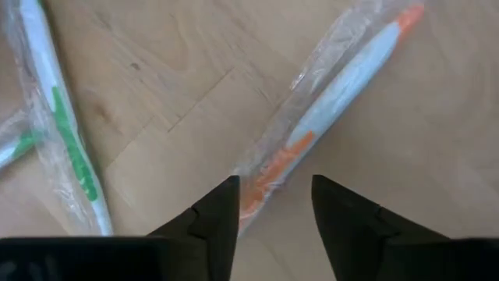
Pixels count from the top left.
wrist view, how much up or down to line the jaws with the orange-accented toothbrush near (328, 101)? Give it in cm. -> Up: 3.4 cm
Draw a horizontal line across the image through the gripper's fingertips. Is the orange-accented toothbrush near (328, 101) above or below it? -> Above
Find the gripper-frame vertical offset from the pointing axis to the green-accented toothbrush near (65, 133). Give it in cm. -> Up: 1.2 cm
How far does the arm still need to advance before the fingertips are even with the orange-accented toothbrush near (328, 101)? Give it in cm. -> About 1.2 cm
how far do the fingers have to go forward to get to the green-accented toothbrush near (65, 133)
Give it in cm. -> About 3.4 cm
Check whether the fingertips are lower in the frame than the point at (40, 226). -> No
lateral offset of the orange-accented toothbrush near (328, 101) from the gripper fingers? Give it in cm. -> Right: 2.3 cm
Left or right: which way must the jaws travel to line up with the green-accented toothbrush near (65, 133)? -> Left
